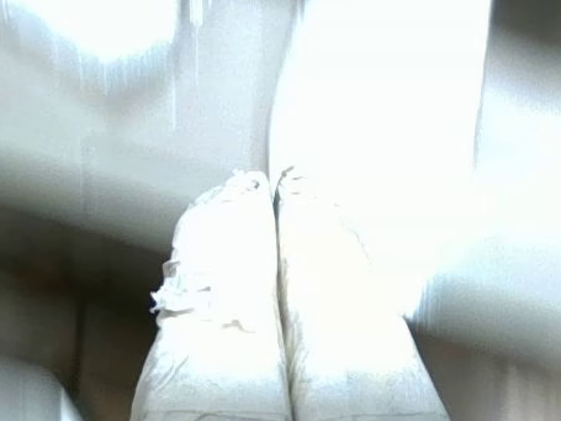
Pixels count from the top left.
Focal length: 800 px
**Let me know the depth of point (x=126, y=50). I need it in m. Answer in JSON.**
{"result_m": 0.492}

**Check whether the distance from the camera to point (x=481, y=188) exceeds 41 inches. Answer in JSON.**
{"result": false}

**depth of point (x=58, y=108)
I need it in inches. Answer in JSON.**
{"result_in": 20.4}

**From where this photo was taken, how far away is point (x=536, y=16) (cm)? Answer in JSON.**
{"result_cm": 50.0}

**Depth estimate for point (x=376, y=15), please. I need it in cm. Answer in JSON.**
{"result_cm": 44.6}

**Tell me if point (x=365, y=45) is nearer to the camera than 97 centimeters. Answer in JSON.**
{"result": true}

